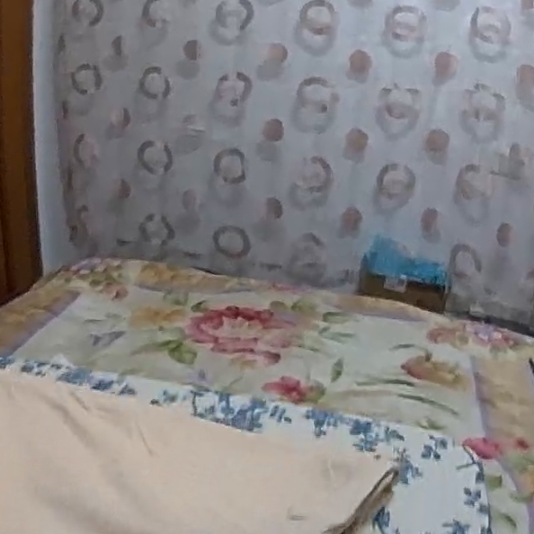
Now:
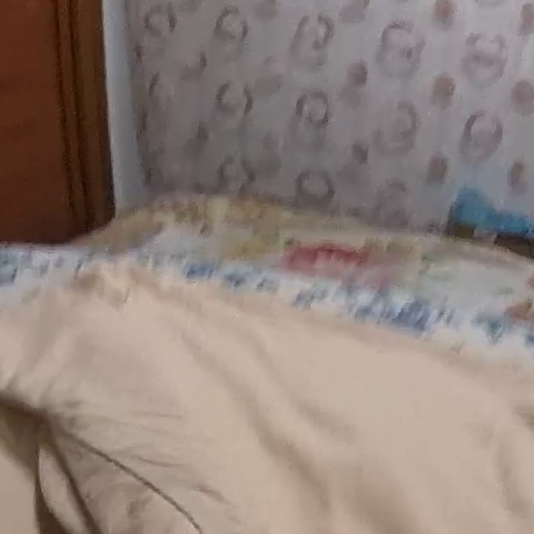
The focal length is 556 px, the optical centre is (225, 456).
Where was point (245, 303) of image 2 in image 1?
[101, 413]
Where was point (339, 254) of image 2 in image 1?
[244, 317]
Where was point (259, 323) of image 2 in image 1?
[107, 433]
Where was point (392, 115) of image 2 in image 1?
[307, 169]
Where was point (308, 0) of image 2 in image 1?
[228, 57]
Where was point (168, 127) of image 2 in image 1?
[92, 185]
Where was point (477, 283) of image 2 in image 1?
[376, 339]
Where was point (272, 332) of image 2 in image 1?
[116, 442]
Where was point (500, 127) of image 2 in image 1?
[412, 176]
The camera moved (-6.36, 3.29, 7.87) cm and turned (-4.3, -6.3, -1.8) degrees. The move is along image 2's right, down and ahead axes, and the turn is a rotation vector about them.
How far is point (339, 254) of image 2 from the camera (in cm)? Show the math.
Match in image 1: (244, 317)
Lens distortion: too large to triangulate
Depth by eye ≈ 122.9 cm
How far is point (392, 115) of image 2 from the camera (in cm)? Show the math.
Match in image 1: (307, 169)
Lens distortion: too large to triangulate
Depth by eye ≈ 169.0 cm
